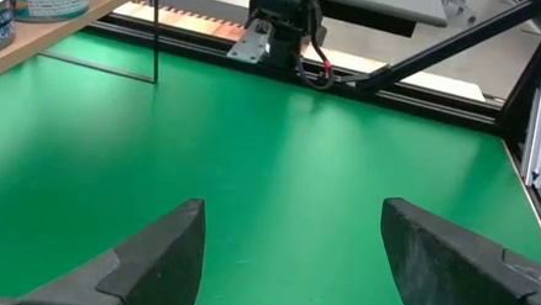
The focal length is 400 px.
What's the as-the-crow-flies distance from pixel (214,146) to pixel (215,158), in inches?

0.9 inches

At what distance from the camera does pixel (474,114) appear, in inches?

24.1 inches

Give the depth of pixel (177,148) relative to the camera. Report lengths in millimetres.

462 millimetres

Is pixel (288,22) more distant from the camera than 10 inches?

Yes

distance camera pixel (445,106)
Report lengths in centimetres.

61.7 centimetres

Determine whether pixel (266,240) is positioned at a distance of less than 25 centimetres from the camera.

No

